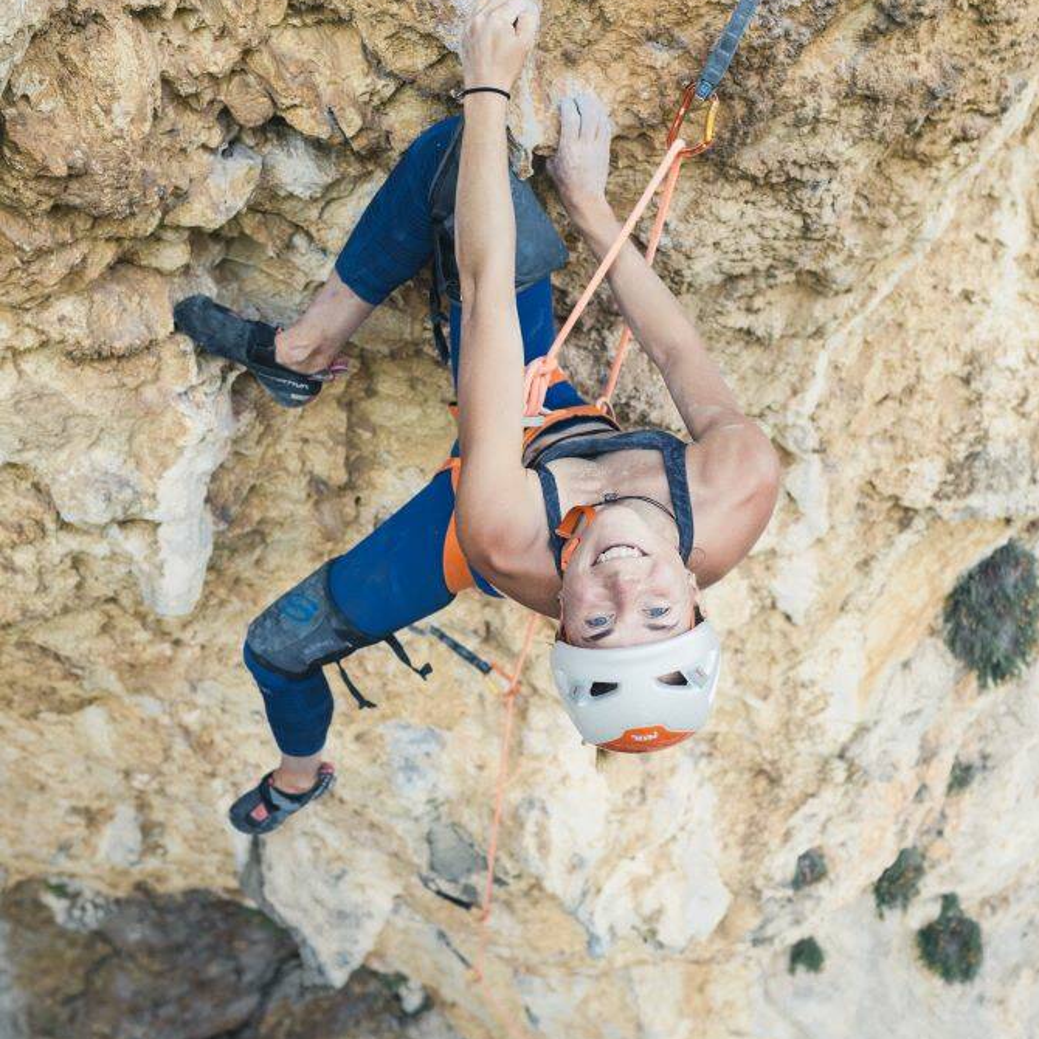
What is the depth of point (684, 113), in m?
3.542
